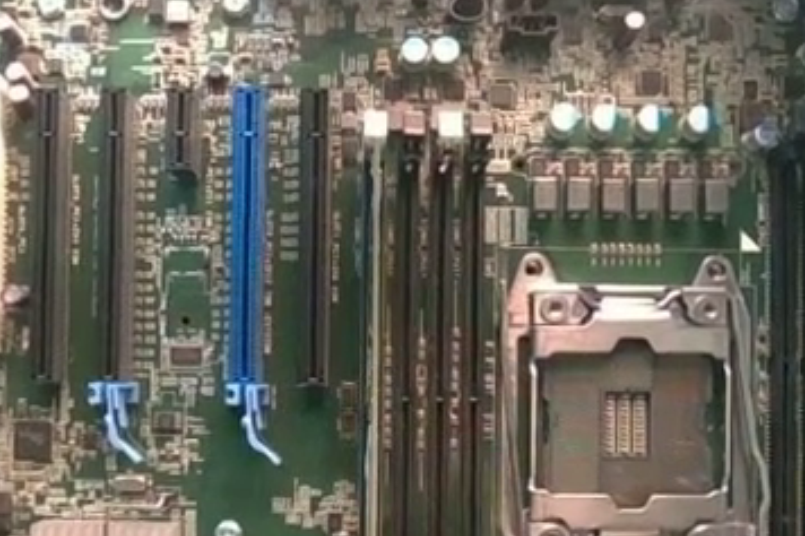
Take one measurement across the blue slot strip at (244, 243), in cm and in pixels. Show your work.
Real span ≈ 10.9 cm
Endpoints: (239, 87), (252, 446)
Apparent span = √((252 - 239)² + (446 - 87)²) = 359 px
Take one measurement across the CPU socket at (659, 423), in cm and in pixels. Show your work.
Real span ≈ 7.7 cm
Endpoints: (500, 422), (747, 425)
Apparent span = √((747 - 500)² + (425 - 422)²) = 247 px
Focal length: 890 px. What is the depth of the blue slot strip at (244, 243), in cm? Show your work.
Distance from the camera = focal length × real span / apparent span = 890 × 10.9 / 359 = 27.0 cm
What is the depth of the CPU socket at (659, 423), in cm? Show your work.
Distance from the camera = focal length × real span / apparent span = 890 × 7.7 / 247 = 27.7 cm
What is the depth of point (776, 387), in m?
0.274
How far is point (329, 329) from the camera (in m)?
0.275
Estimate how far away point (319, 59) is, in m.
0.282
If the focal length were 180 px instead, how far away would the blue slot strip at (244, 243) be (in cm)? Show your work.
Distance from the camera = focal length × real span / apparent span = 180 × 10.9 / 359 = 5.5 cm
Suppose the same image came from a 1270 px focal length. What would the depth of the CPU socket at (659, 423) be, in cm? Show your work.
Distance from the camera = focal length × real span / apparent span = 1270 × 7.7 / 247 = 39.6 cm
